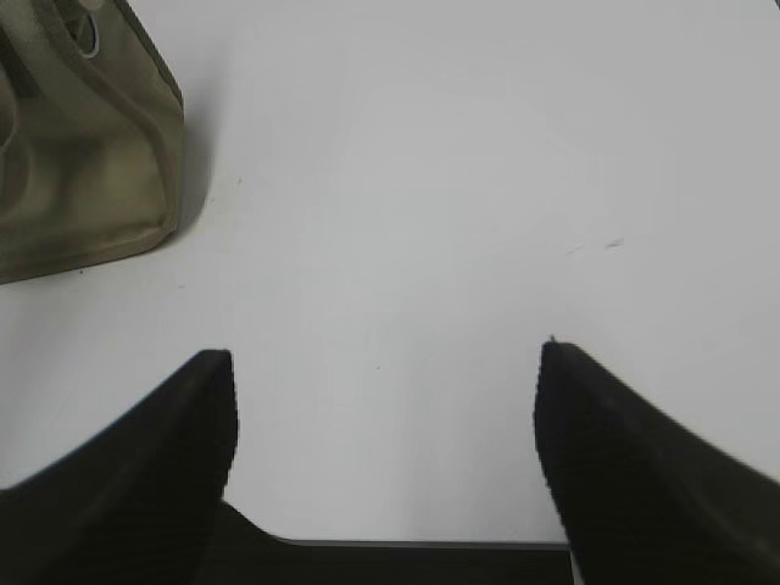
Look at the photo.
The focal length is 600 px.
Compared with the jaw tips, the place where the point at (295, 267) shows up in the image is higher.
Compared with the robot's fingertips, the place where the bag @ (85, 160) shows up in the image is higher.
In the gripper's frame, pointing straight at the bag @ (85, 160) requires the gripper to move down.
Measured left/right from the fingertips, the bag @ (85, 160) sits 204 millimetres to the left.
